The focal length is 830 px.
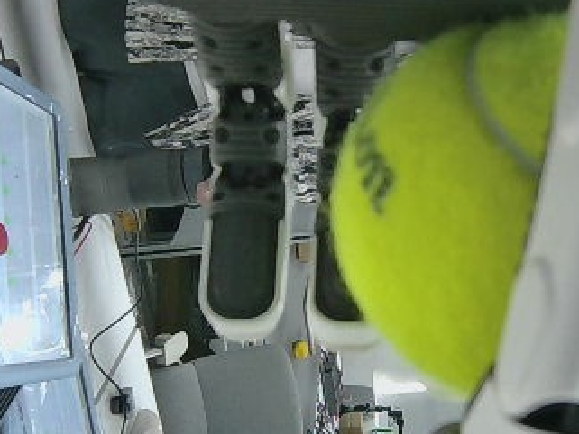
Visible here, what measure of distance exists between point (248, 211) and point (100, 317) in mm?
1110

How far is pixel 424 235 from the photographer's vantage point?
0.342ft

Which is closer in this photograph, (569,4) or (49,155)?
(569,4)

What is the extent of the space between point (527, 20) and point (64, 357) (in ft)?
2.728

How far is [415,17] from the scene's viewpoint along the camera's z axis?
0.103 meters

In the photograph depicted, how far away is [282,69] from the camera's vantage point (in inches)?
6.52

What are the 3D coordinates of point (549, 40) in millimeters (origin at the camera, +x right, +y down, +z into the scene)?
(31, -21, 97)

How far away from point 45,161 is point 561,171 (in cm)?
85.3

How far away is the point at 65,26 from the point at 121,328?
1.531ft

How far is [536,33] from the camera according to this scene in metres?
0.098

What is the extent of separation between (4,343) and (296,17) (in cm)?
70.0

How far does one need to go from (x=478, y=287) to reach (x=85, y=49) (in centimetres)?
124.3

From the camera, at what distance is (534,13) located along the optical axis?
0.329ft

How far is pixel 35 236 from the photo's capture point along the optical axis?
83.7cm

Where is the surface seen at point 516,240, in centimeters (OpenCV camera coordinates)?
(2.8, 0.3, 10.0)

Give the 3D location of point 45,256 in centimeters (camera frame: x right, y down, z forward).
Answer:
(-24.2, 4.0, 85.5)

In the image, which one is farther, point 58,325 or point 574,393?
point 58,325

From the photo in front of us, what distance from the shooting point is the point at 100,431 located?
1088 millimetres

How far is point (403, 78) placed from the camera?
0.349ft

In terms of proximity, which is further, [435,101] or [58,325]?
[58,325]

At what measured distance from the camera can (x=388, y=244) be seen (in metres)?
0.107
